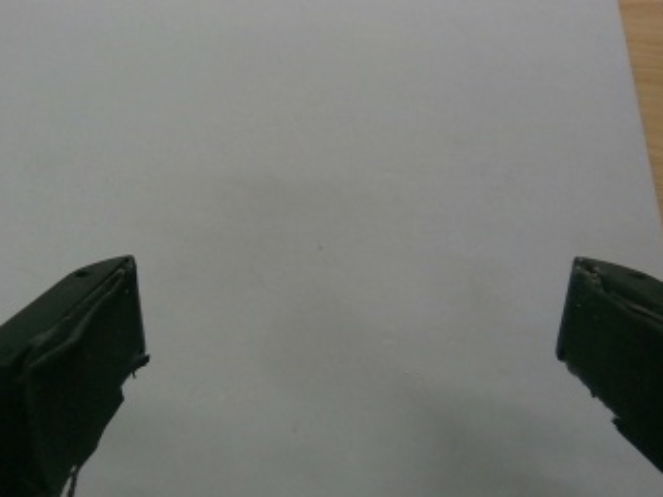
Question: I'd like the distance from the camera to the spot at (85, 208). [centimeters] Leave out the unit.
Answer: 16.9

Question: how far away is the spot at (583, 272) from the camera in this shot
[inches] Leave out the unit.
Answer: 3.3

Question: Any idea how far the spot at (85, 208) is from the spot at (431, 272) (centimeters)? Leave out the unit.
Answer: 13.2

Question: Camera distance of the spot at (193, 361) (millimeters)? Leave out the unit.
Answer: 137

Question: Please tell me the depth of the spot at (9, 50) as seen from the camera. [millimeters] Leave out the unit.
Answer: 224

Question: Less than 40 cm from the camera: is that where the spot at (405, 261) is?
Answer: yes

